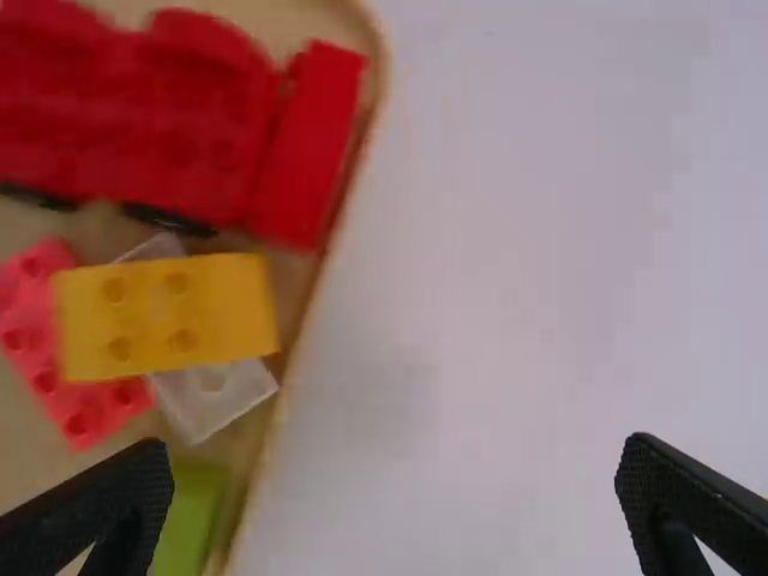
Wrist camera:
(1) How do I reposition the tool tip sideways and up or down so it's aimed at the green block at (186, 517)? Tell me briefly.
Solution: Approximately 6.1 centimeters to the left and 4.5 centimeters down.
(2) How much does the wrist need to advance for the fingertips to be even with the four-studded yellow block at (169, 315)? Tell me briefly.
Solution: 4.6 centimeters from the fingertips.
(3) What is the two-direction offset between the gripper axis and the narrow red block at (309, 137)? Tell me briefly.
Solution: Shift 2.7 centimeters to the left and 5.2 centimeters up.
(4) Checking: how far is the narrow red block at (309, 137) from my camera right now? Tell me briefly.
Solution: Somewhere near 14.3 centimeters.
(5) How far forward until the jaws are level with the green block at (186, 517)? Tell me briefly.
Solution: Approximately 2.2 centimeters.
